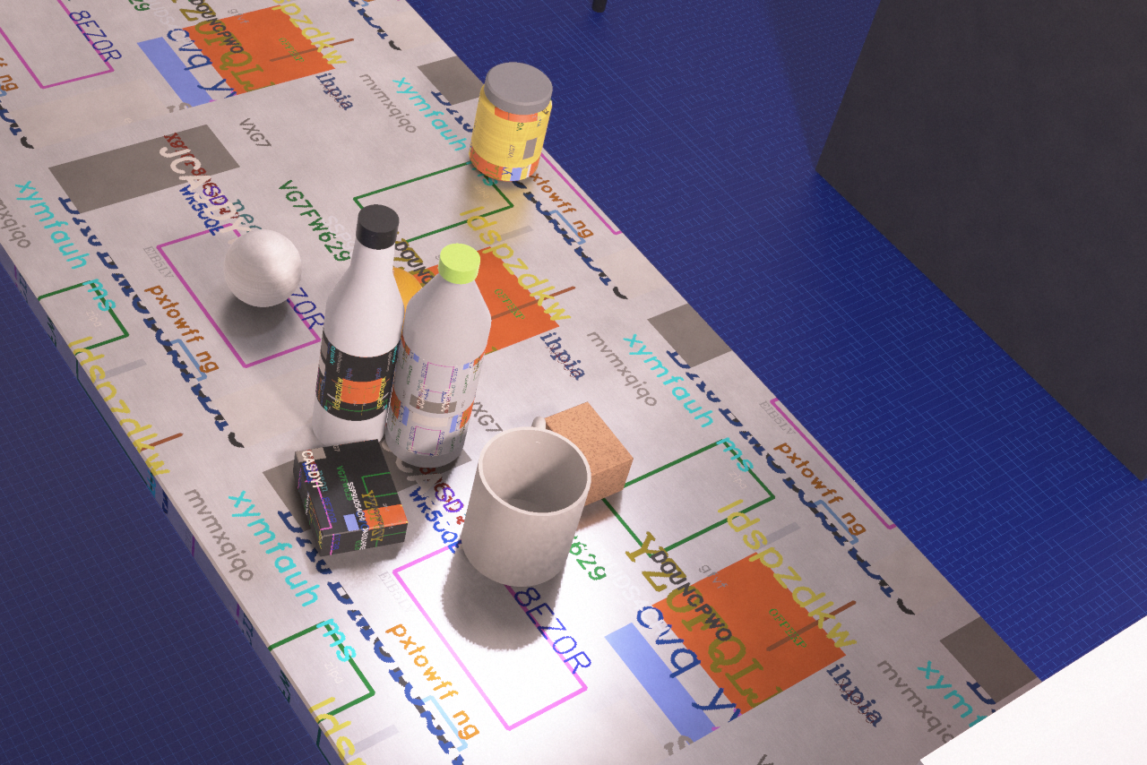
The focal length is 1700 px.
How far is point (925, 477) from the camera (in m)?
2.77
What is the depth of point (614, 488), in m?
1.39
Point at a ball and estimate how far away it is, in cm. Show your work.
Pixel: (263, 268)
Edge pixels: (223, 268), (301, 268)
Size in the image = 301 - 223 = 78 px
Real size ≈ 6.5 cm
Depth = focal length * real size / size in the image = 1700 * 6.5 / 78 = 141.7 cm
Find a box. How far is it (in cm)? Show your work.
Pixel: (349, 497)
Edge pixels: (306, 510), (393, 482)
Size in the image = sqrt((393 - 306)^2 + (510 - 482)^2) = 91 px
Real size ≈ 7.2 cm
Depth = focal length * real size / size in the image = 1700 * 7.2 / 91 = 134.5 cm
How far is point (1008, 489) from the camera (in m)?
2.79
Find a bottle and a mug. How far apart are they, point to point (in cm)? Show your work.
Bottle: at (439, 363), depth ≈ 129.0 cm
Mug: at (529, 485), depth ≈ 135.9 cm
Difference in the image plane ≈ 11.7 cm
Depth difference = 135.9 - 129.0 = 6.9 cm
Straight-line distance = sqrt(difference in the image plane^2 + depth difference^2) = sqrt(11.7^2 + 6.9^2) = 13.6 cm
